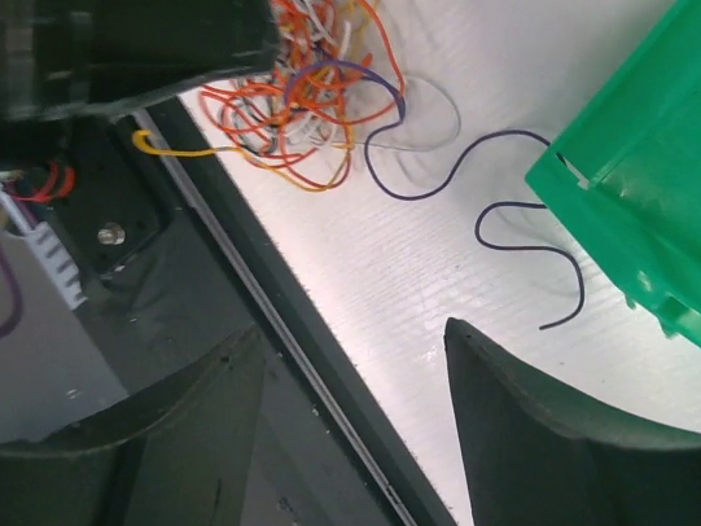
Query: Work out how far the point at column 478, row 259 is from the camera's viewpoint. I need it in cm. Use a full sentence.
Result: Relative to the camera, the point at column 478, row 259 sits at a depth of 24.8 cm.
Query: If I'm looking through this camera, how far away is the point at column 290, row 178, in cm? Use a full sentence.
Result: From the viewpoint of this photo, the point at column 290, row 178 is 27.0 cm away.
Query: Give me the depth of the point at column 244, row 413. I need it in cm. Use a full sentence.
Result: The camera is separated from the point at column 244, row 413 by 12.0 cm.
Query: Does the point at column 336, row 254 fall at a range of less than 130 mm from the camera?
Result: No
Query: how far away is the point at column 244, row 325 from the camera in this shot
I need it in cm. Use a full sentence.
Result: From the lens, the point at column 244, row 325 is about 30.6 cm away.
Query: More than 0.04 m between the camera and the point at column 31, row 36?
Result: Yes
